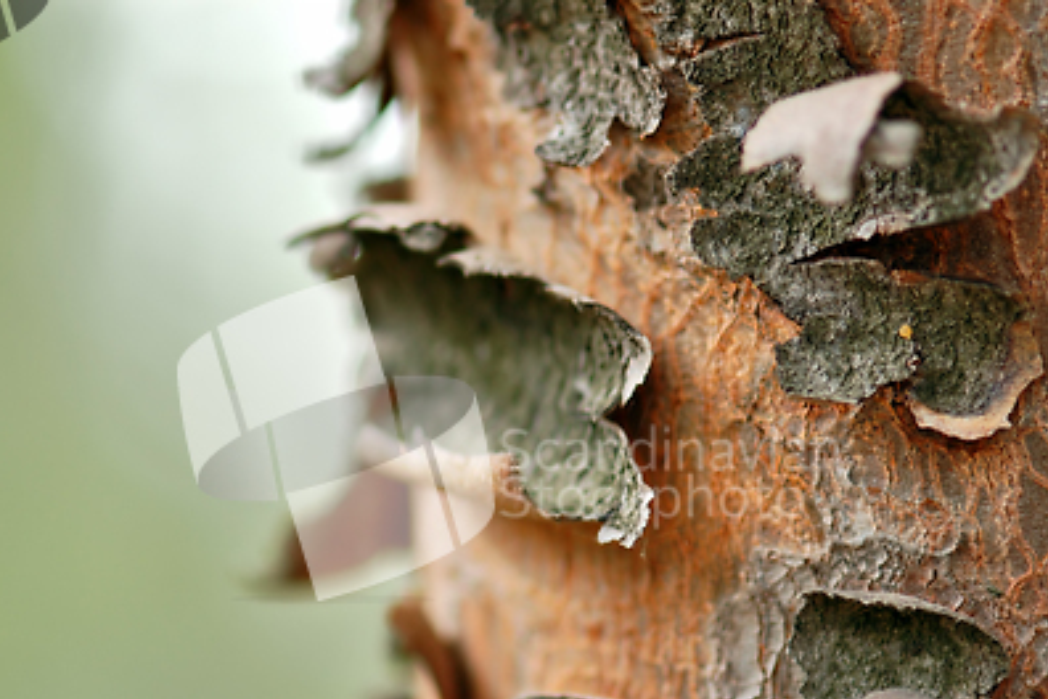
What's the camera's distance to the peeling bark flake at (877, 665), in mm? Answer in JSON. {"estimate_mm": 170}
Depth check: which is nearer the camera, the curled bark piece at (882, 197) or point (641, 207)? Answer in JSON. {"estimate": "curled bark piece at (882, 197)"}
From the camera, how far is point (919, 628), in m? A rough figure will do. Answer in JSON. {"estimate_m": 0.17}
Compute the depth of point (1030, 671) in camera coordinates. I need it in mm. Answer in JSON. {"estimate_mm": 167}
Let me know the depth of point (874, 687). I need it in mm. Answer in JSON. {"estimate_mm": 170}
